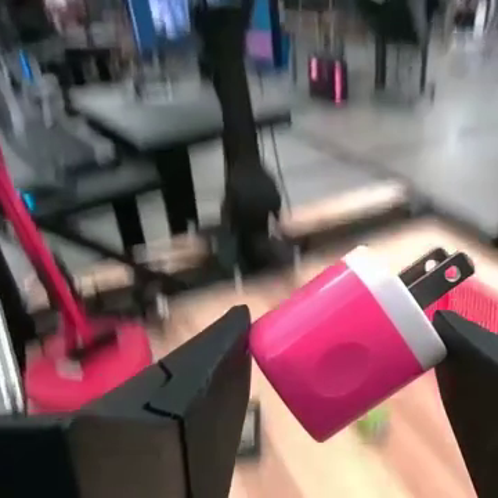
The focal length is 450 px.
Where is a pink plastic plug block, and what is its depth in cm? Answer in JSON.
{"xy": [346, 343], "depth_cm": 9.1}
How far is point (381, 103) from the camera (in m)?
5.334
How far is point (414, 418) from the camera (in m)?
0.496
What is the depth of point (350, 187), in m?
3.342
